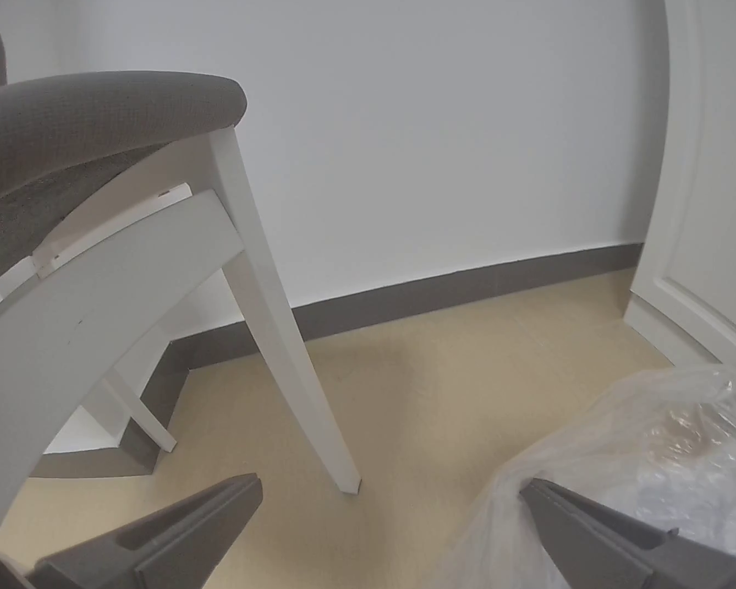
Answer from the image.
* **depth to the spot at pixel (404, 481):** 13.3 inches
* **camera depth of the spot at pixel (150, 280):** 4.0 inches
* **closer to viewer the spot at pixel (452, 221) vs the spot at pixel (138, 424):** The spot at pixel (138, 424)
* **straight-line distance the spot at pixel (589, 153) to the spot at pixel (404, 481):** 31.8 inches
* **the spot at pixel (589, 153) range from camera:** 21.3 inches
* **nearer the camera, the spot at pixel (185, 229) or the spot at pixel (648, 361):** The spot at pixel (185, 229)
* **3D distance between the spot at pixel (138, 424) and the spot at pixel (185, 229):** 20.0 inches
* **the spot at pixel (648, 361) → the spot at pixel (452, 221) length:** 20.5 inches
